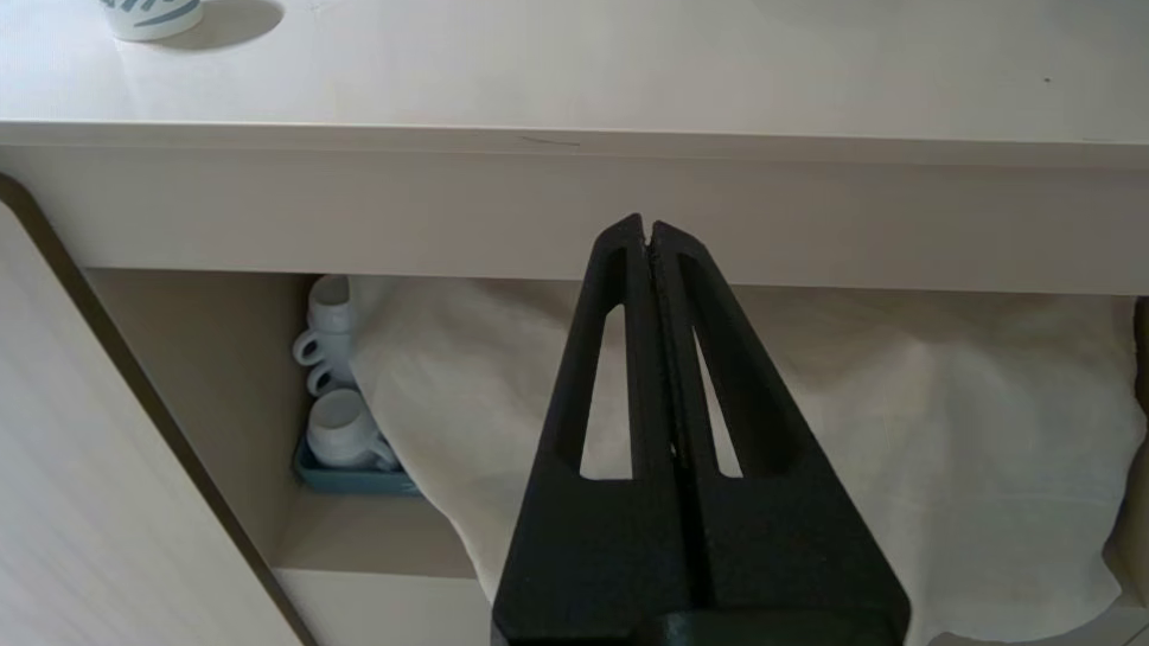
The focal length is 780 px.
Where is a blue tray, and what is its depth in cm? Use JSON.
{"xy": [329, 480], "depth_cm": 76.5}
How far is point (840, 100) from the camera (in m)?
0.384
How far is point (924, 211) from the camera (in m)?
0.389
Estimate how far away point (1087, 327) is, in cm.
67.0
